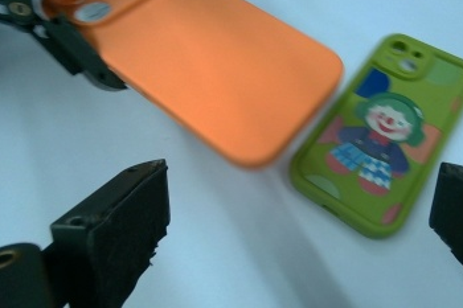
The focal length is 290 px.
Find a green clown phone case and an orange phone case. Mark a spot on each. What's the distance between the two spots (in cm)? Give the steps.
Green clown phone case: at (363, 161), depth ≈ 18.1 cm
Orange phone case: at (238, 76), depth ≈ 13.0 cm
Difference across the image ≈ 8.4 cm
Depth difference = 18.1 - 13.0 = 5.1 cm
Straight-line distance = √(difference across the image² + depth difference²) = √(8.4² + 5.1²) = 9.8 cm
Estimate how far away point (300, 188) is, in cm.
17.8
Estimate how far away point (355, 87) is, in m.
0.21
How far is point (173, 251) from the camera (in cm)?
17.5
